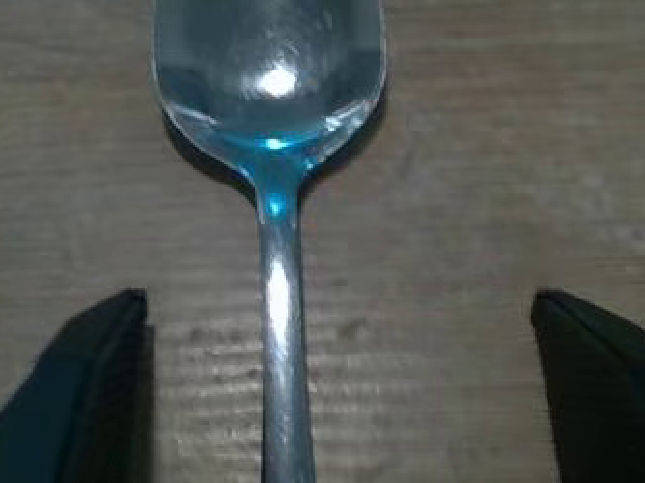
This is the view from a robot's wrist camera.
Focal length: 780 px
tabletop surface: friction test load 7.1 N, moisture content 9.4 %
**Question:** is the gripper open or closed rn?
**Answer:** Open

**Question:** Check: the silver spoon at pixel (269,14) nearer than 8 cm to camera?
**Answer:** no

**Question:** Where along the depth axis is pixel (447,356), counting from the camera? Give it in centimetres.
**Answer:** 11.1

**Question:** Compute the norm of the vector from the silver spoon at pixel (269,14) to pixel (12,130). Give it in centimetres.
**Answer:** 4.5

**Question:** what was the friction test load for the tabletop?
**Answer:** The tabletop's friction test load was 7.1 N.

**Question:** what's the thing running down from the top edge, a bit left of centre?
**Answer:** A metal spoon

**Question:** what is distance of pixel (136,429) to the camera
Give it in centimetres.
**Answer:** 10.3

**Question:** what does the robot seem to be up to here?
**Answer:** It looks to be lining up to pick up a spoon.

